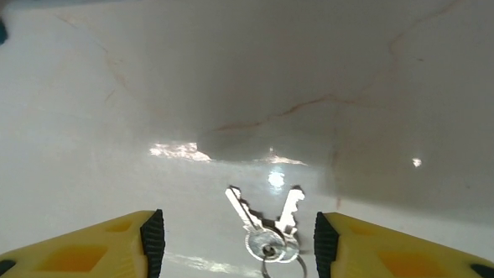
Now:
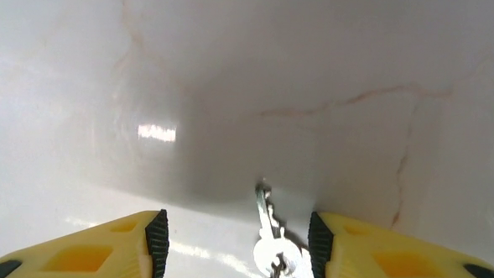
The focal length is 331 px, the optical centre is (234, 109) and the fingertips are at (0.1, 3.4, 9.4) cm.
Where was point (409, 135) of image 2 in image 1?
[336, 135]
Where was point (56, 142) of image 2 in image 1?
[63, 164]
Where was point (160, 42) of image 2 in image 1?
[137, 79]
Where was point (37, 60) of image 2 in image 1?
[44, 100]
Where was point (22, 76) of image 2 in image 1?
[33, 114]
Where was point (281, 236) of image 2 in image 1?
[261, 227]
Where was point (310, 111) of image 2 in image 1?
[258, 123]
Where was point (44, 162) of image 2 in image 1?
[54, 182]
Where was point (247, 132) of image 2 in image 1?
[213, 144]
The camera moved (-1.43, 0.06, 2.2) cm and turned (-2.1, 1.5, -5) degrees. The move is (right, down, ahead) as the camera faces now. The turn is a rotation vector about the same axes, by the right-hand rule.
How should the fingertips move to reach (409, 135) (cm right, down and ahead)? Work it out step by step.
Match in image 1: (336, 135)
Lens distortion: small
With the camera's turn undone = (336, 135) rotated by (2.1, -1.5, 5) degrees = (324, 131)
Parallax in x = 324 - 409 = -85 px
Pixels from centre = 324 - 234 = 90 px
Depth = (focal length * move right - pixels from centre * move ahead) / parallax = (331 * (-1.43) - 90 * 2.2) / (-85) = (-473.33 - 198) / (-85) = -671.33 / (-85) = 7.9 cm
Right of the camera = (x - centre x) * depth / focal length = (409 - 234) * 7.9 / 331 = 4.2 cm
Down from the camera = (y - centre y) * depth / focal length = (135 - 109) * 7.9 / 331 = 0.6 cm
Offset = (right, down, depth) - fingertips = (4.2, 0.6, 7.9) - (0.1, 3.4, 9.4) = (4.1, -2.8, -1.5) cm
Would the fingertips close on that exact spot? no
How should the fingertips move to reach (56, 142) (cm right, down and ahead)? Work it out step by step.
Match in image 1: (63, 164)
Lens distortion: small
With the camera's turn undone = (63, 164) rotated by (2.1, -1.5, 5) degrees = (49, 137)
Parallax in x = 49 - 56 = -7 px, too small to triangulate
Estimated depth ≈ 10.7 cm
Right of the camera = (x - centre x) * depth / focal length = (56 - 234) * 10.7 / 331 = -5.8 cm
Down from the camera = (y - centre y) * depth / focal length = (142 - 109) * 10.7 / 331 = 1.1 cm
Offset = (right, down, depth) - fingertips = (-5.8, 1.1, 10.7) - (0.1, 3.4, 9.4) = (-5.9, -2.3, 1.3) cm
Would the fingertips close on that exact spot? no
